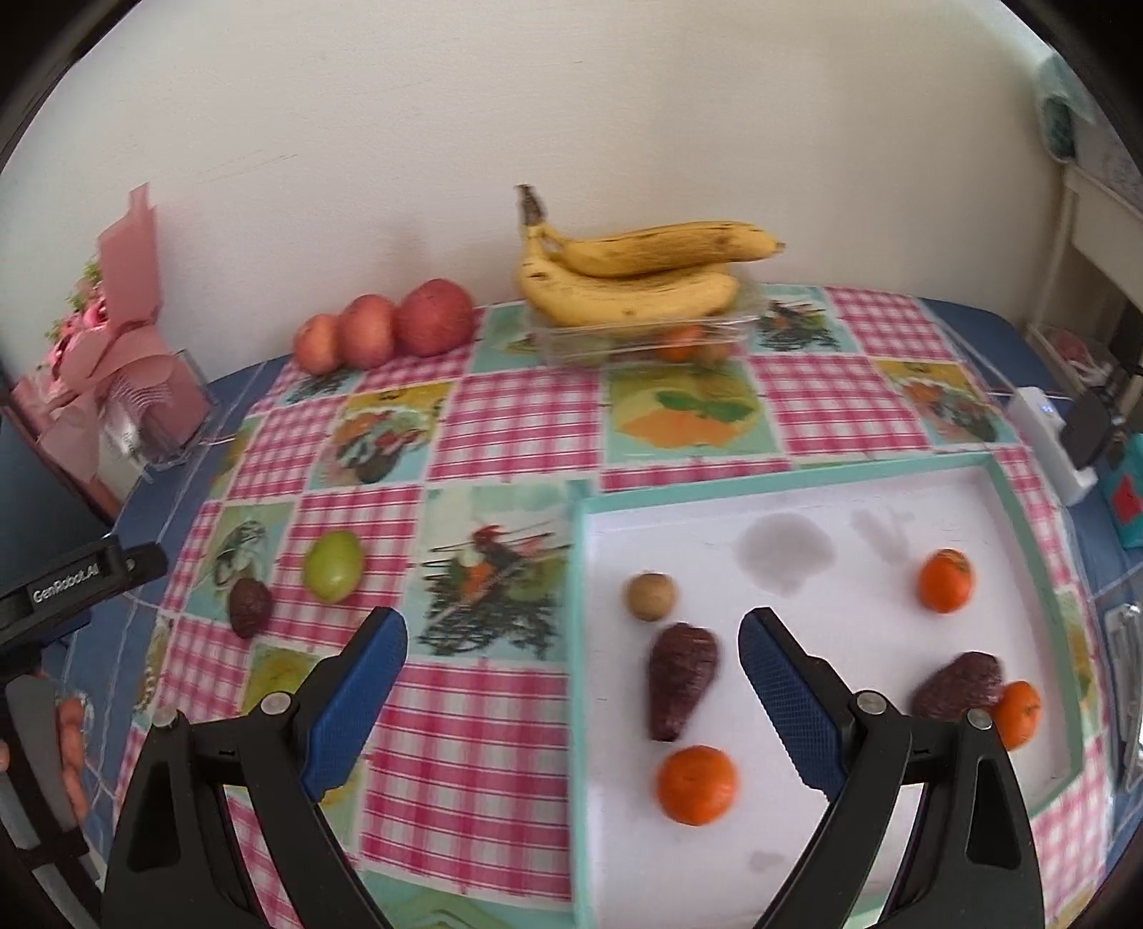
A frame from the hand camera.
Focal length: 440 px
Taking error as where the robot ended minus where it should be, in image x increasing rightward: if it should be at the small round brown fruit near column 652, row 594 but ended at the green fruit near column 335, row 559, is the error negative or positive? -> negative
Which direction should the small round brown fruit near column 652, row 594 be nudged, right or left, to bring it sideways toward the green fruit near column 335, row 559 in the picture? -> left
